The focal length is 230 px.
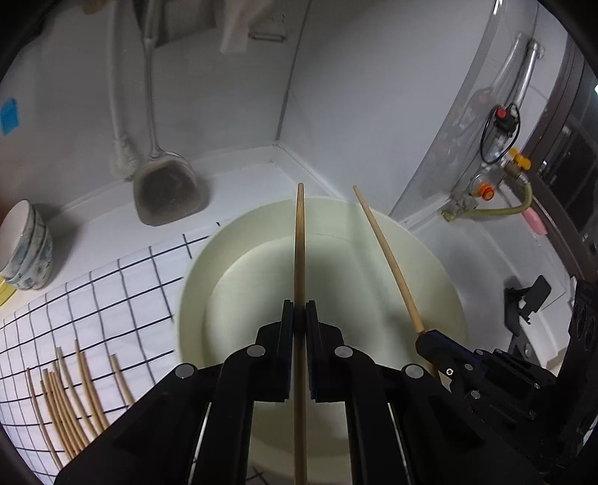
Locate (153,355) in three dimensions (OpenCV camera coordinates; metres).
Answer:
(-0.153, 0.113, 0.187)

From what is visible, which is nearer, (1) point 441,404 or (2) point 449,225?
(1) point 441,404

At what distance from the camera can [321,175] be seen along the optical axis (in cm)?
36.0

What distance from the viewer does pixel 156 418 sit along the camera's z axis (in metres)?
0.04

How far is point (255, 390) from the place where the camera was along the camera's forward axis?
0.205ft

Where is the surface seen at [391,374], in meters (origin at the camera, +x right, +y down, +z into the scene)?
(0.033, 0.044, 0.067)

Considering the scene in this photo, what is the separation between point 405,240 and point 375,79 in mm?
208

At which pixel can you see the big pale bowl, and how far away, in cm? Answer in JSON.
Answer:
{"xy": [194, 268], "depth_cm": 17.7}

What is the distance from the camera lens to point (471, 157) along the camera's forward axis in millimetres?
341

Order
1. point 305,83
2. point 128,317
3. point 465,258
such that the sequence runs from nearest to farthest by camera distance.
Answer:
point 128,317 → point 305,83 → point 465,258

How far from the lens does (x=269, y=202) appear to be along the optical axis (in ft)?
0.79

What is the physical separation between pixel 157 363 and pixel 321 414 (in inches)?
6.78

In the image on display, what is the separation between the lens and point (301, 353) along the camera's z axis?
4.46 inches

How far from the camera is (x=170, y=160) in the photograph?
0.799 feet

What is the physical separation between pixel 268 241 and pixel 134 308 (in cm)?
18.4

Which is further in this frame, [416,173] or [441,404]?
[416,173]

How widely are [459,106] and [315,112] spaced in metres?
0.22

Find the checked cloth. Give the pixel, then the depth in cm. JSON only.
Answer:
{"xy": [111, 284], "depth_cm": 20.6}

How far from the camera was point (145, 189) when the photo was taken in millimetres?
236
